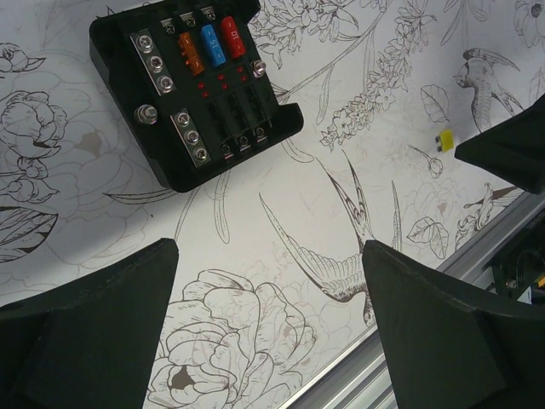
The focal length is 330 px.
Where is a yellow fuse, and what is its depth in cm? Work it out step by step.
Pixel: (445, 140)
Opposite edges: (444, 129), (444, 151)
Size in the image = 151 - 129 = 22 px
Actual size ≈ 2.0 cm
Distance = focal length × actual size / size in the image = 330 × 2.0 / 22 = 30.0 cm
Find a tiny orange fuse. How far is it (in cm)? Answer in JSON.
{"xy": [192, 57], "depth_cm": 16.5}
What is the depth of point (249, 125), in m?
0.191
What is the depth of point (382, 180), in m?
0.285
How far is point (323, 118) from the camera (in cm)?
24.8
